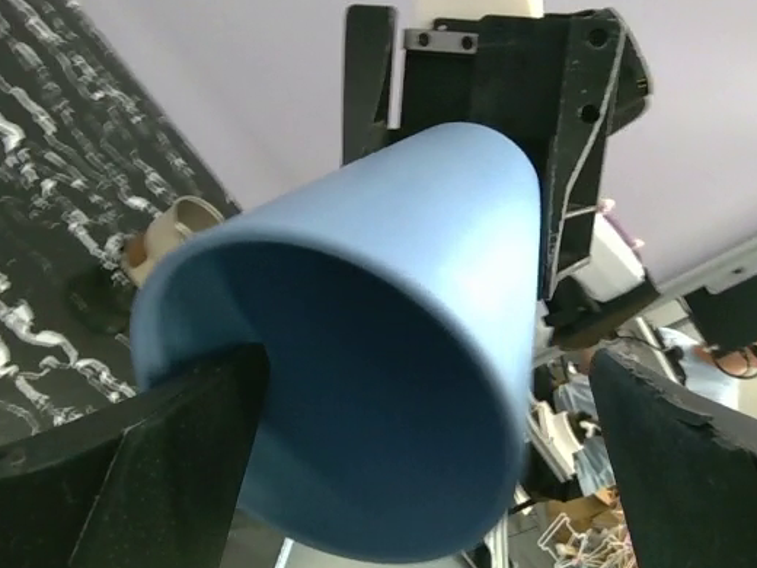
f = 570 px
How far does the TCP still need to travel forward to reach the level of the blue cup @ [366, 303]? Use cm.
3
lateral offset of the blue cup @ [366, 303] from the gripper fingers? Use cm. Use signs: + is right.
-2
